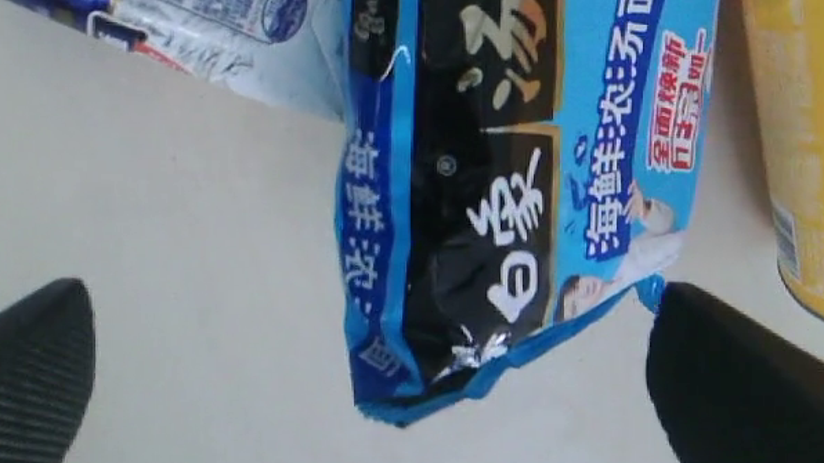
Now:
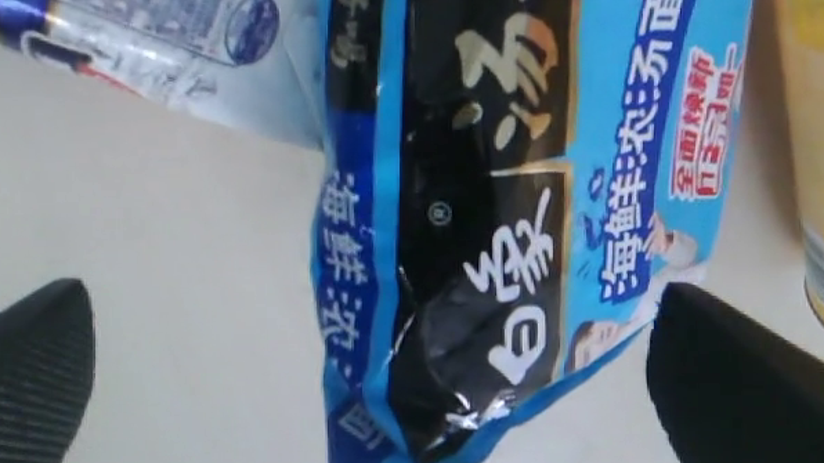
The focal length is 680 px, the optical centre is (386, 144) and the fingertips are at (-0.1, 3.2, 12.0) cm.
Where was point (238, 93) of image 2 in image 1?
[272, 68]
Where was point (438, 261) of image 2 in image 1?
[445, 208]
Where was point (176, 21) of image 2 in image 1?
[220, 3]
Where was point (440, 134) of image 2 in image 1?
[446, 95]
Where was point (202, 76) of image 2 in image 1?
[241, 53]
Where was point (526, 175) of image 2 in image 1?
[520, 134]
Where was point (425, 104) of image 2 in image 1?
[434, 68]
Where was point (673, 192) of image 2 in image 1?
[651, 164]
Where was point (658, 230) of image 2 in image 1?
[637, 197]
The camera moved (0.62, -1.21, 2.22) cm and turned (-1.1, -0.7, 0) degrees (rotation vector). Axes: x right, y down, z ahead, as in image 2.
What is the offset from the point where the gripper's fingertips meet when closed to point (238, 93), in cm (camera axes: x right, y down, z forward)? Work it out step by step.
Same point in image 1: (272, 68)
Lens distortion: small
With the camera's turn undone = (272, 68) rotated by (1.1, 0.7, 0) degrees = (280, 55)
Parallax in x = 280 − 238 = 42 px
Pixels from centre = 280 − 386 = -106 px
Depth = (focal length × move right − pixels from centre × move ahead) / parallax = (680 × 0.62 − (-106) × 2.22) / 42 = (421.6 − (-235.32)) / 42 = 656.92 / 42 = 15.6 cm
Right of the camera = (x − centre x) × depth / focal length = (238 − 386) × 15.6 / 680 = -3.4 cm
Down from the camera = (y − centre y) × depth / focal length = (93 − 144) × 15.6 / 680 = -1.2 cm
From the fingertips = (right, down, depth) − fingertips = (-3.4, -1.2, 15.6) − (-0.1, 3.2, 12.0) = (-3.3, -4.4, 3.6) cm
Between the fingers? no
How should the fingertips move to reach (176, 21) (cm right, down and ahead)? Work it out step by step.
Same point in image 1: (220, 3)
Lens distortion: small
With the camera's turn undone = (220, 3) rotated by (1.1, 0.7, 0) degrees = (228, -10)
Parallax in x = 228 − 176 = 52 px
Pixels from centre = 228 − 386 = -158 px
Depth = (focal length × move right − pixels from centre × move ahead) / parallax = (680 × 0.62 − (-158) × 2.22) / 52 = (421.6 − (-350.76)) / 52 = 772.36 / 52 = 14.9 cm
Right of the camera = (x − centre x) × depth / focal length = (176 − 386) × 14.9 / 680 = -4.6 cm
Down from the camera = (y − centre y) × depth / focal length = (21 − 144) × 14.9 / 680 = -2.7 cm
From the fingertips = (right, down, depth) − fingertips = (-4.6, -2.7, 14.9) − (-0.1, 3.2, 12.0) = (-4.5, -5.9, 2.9) cm
Between the fingers? no
